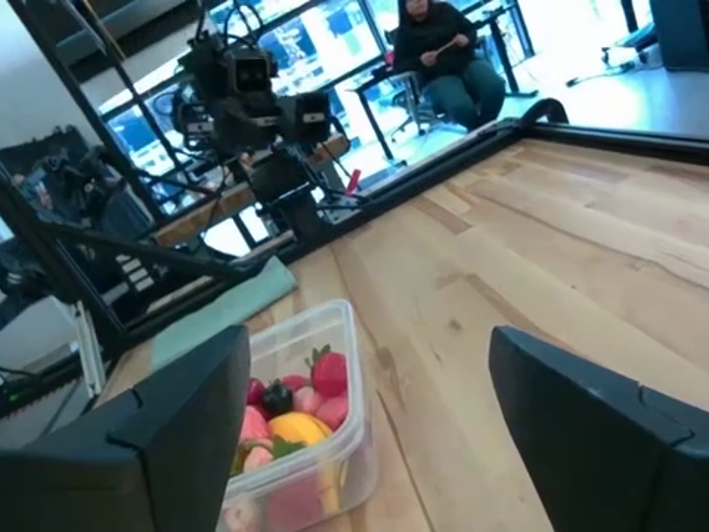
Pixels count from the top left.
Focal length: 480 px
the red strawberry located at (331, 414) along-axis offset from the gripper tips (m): 0.186
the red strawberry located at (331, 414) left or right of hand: left
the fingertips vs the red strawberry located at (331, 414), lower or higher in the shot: higher
